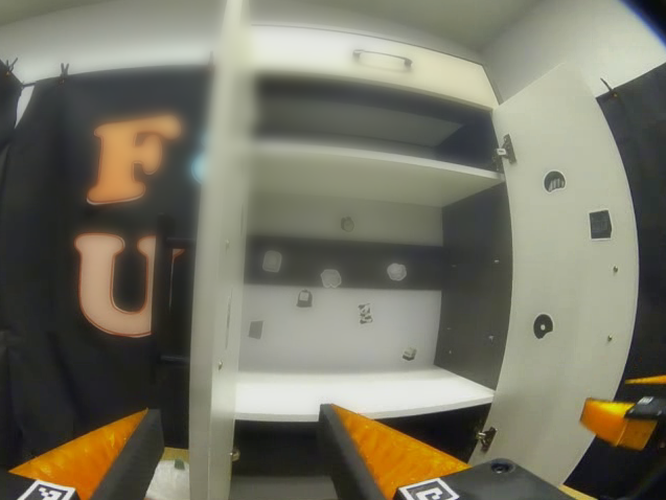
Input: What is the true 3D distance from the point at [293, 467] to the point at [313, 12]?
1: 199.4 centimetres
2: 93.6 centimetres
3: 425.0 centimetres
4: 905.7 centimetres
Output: 1
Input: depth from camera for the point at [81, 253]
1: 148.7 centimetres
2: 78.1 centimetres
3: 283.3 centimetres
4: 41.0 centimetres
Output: 2
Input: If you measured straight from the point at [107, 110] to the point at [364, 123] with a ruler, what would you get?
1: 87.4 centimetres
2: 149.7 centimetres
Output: 1
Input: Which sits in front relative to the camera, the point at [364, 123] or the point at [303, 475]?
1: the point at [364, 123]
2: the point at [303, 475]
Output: 2
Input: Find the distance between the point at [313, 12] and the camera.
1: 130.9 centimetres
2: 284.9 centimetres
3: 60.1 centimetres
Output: 1
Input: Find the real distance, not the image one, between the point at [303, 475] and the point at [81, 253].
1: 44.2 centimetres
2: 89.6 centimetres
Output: 2
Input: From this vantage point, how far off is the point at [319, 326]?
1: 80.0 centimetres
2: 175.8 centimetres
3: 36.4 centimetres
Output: 1
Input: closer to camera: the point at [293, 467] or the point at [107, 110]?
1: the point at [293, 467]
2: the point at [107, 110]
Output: 1
